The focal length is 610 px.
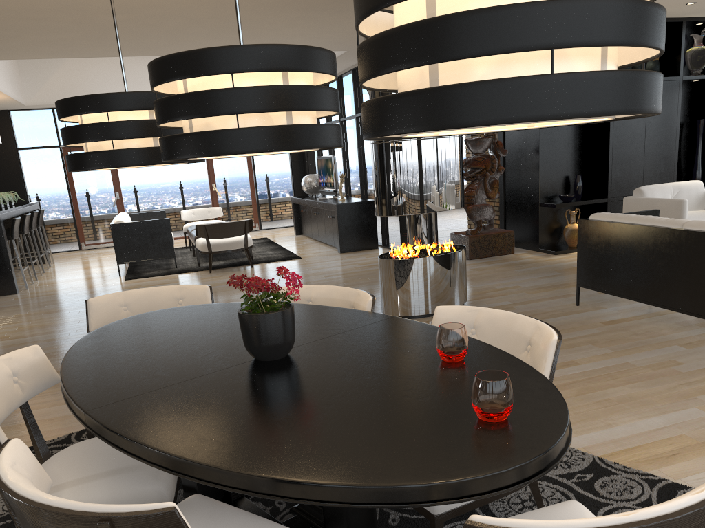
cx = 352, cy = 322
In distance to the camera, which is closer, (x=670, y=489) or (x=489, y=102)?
(x=489, y=102)

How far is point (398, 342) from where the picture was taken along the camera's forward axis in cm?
207

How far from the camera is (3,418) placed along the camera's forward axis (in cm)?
204

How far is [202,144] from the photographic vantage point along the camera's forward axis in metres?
1.58

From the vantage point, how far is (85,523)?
43.8 inches

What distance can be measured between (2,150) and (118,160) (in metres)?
11.1

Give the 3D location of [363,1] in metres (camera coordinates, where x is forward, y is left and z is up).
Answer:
(1.02, -0.02, 0.54)

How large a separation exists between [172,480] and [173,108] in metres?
1.18

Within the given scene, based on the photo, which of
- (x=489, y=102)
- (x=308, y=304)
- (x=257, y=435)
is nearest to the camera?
(x=489, y=102)

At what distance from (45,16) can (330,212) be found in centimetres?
514

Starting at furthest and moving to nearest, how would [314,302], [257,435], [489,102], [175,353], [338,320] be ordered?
[314,302], [338,320], [175,353], [257,435], [489,102]

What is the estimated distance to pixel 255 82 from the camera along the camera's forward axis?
1597mm

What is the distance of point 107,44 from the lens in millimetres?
6414

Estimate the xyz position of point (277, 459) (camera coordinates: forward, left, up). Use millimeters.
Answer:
(1314, 162, -298)

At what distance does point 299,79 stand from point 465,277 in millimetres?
3990

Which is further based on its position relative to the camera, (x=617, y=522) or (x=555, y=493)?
(x=555, y=493)

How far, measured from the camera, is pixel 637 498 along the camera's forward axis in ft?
7.79

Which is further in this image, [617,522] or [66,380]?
[66,380]

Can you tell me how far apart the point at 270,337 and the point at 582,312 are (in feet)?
12.5

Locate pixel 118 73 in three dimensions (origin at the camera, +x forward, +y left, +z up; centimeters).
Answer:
(1128, 435, 461)

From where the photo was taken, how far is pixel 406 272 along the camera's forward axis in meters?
5.13

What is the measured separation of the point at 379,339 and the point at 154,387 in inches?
29.9

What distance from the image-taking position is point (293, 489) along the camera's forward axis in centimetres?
123
